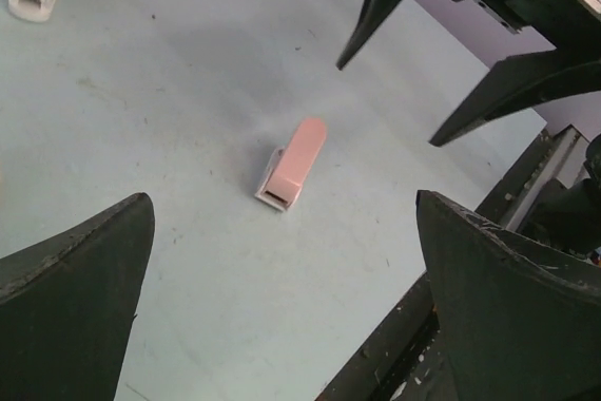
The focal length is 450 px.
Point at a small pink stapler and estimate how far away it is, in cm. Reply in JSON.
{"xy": [291, 160], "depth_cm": 32.1}
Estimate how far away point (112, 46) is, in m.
0.37
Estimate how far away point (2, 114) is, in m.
0.29
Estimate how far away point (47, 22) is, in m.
0.35
